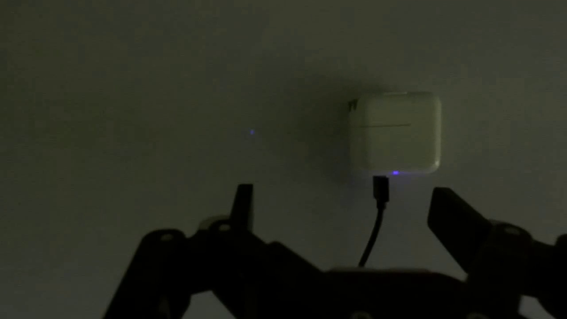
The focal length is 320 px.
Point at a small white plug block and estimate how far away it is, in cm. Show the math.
Pixel: (399, 132)
Endpoints: (394, 92), (396, 173)
Apparent size = √((396 − 394)² + (173 − 92)²) = 81 px
True size ≈ 4.4 cm
Distance from the camera = focal length × true size ÷ apparent size = 320 × 4.4 ÷ 81 = 17.4 cm
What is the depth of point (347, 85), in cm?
21.2
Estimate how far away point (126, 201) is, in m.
0.212
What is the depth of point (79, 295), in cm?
21.6
